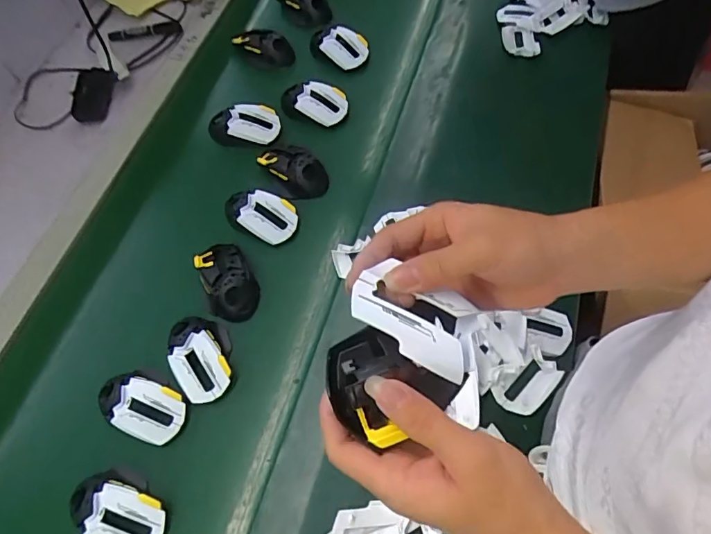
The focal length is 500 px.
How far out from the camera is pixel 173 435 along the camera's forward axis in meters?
0.577

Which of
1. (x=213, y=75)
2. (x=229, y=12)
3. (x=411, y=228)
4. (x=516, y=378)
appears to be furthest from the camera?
(x=229, y=12)

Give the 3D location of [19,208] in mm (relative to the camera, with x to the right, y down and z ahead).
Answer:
(-617, -108, 912)

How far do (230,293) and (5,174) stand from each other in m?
0.546

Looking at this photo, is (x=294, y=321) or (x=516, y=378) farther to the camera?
(x=294, y=321)

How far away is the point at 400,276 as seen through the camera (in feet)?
0.961

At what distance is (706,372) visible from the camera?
0.296 meters

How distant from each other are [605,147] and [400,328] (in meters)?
0.659

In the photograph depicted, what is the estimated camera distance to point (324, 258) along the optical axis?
668 mm

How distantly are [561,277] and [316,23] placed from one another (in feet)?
2.545

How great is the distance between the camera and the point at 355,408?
0.274m

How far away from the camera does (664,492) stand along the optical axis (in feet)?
1.008

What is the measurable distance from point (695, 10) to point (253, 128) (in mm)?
762

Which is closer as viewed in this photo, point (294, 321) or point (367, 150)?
point (294, 321)

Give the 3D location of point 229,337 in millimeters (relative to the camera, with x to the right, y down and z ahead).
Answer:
(-162, 91, 639)

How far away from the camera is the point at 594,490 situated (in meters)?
0.375

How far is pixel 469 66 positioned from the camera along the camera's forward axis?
0.818 meters

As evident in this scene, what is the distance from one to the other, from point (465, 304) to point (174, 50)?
2.730ft

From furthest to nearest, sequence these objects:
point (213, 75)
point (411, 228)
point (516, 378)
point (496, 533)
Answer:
point (213, 75), point (516, 378), point (411, 228), point (496, 533)

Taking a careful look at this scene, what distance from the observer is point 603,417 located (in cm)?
38.5

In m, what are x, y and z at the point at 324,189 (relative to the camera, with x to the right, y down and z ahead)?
(-0.046, -0.115, 0.739)

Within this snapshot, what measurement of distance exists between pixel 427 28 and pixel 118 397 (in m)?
0.756
